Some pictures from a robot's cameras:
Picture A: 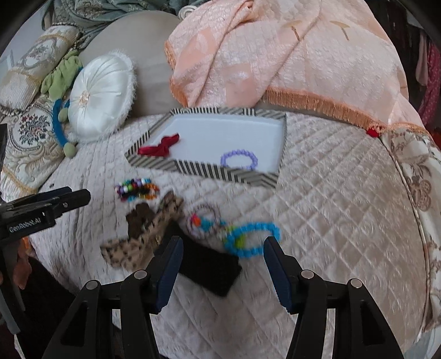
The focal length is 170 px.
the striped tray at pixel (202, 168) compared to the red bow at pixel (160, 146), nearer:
striped tray
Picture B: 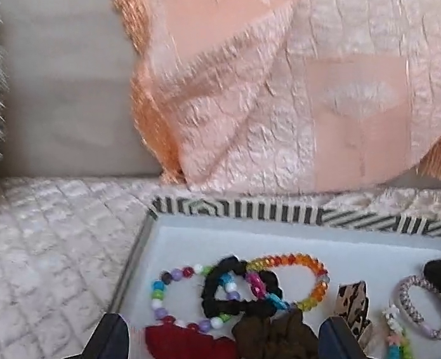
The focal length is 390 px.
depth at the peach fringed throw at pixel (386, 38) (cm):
33.4
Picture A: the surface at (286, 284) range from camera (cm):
6.6
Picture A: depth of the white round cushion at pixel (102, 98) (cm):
46.8
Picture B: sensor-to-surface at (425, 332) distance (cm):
25.9
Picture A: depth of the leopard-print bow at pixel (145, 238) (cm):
21.0
